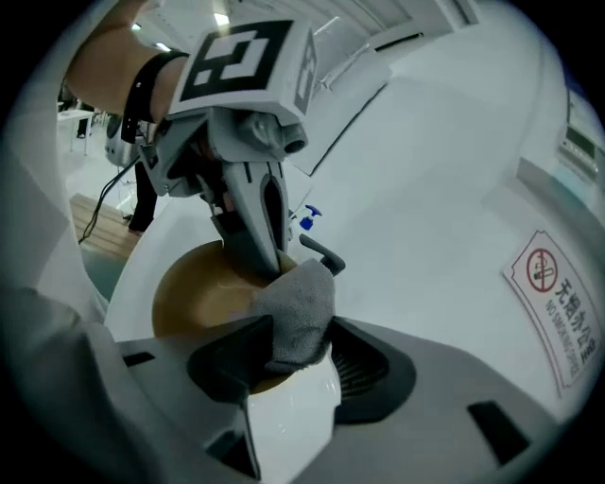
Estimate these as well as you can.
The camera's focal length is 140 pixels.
i need the depth for the grey cloth @ (297, 312)
8.7 cm
i need the depth for the point at (377, 313)
24.5 cm
i need the depth for the point at (347, 217)
39.0 cm
i need the depth for the point at (400, 150)
30.6 cm
i need the depth for the point at (339, 149)
52.2 cm
i need the depth for the point at (282, 250)
14.0 cm
